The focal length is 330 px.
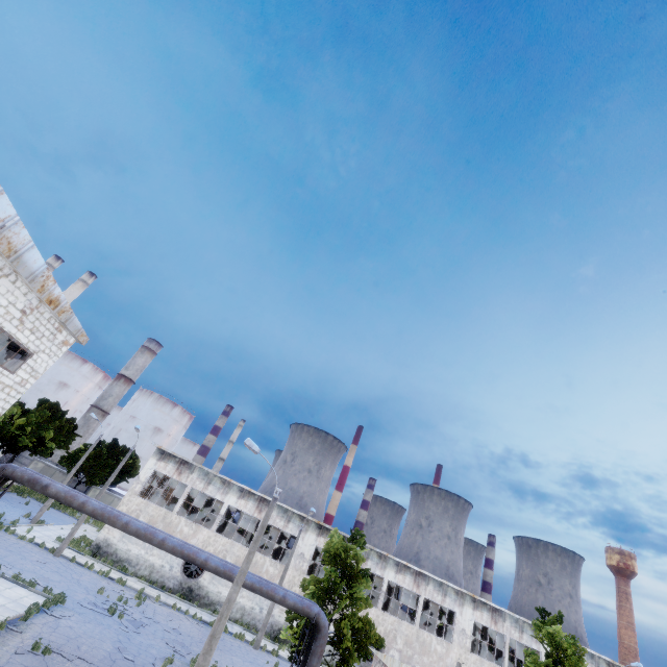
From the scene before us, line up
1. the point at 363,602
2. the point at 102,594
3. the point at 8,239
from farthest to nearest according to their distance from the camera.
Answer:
the point at 102,594 → the point at 363,602 → the point at 8,239

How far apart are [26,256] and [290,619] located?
19656mm

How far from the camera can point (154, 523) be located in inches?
1237

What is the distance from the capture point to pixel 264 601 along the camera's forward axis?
3073cm

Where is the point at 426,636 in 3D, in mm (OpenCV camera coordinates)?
(9107, 29561, 32562)

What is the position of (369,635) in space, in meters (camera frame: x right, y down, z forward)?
(1.81, 15.15, 16.75)

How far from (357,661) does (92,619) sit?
1487 centimetres

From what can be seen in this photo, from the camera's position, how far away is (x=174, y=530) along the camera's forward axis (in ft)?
104

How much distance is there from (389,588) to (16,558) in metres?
46.2

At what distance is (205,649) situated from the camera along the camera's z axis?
11977 millimetres

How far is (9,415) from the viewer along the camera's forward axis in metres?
35.3

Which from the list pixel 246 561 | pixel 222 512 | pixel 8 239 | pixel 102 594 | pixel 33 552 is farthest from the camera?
pixel 222 512

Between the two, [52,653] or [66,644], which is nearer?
[52,653]

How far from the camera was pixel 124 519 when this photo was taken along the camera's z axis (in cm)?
1568

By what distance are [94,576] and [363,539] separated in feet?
70.2

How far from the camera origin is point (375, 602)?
4812 centimetres

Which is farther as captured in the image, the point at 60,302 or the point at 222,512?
the point at 222,512

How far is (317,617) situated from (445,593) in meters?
26.5

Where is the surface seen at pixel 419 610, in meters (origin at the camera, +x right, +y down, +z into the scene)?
(8.62, 27.74, 33.44)

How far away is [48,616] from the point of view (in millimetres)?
16812

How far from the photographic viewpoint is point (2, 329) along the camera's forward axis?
12.2m

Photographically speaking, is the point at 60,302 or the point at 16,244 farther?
the point at 60,302

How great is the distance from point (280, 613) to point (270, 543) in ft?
83.9
